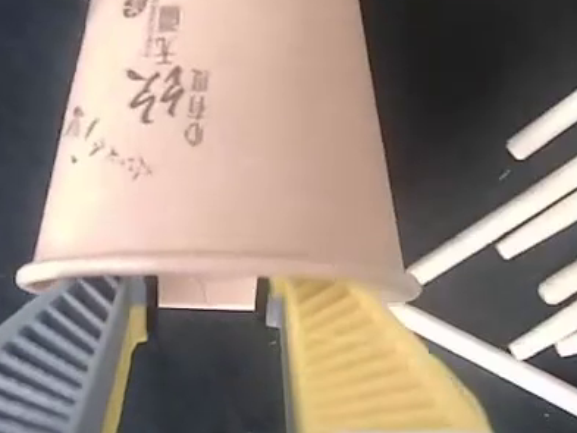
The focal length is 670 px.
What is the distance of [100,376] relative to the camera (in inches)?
3.78

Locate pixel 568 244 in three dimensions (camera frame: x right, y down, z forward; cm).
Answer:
(6.7, 0.6, 17.1)

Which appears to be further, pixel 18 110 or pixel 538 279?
pixel 18 110

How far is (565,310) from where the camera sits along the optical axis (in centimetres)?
17.4

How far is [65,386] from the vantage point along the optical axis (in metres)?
0.090

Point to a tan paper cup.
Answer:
(228, 94)

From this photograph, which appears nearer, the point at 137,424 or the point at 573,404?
the point at 573,404

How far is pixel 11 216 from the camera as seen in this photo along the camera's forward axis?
0.220 m

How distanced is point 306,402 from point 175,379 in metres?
0.124

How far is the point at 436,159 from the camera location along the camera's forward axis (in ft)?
0.576

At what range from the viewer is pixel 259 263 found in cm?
9.5

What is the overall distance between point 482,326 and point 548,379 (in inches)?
0.76

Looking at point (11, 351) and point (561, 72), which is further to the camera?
point (561, 72)

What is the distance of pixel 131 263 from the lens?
0.312 feet

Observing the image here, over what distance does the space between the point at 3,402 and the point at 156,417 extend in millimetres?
132

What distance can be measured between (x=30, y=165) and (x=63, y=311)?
0.421 feet

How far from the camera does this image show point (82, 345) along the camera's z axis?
9.7 centimetres

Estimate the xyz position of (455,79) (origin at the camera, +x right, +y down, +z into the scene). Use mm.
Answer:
(42, -35, 172)
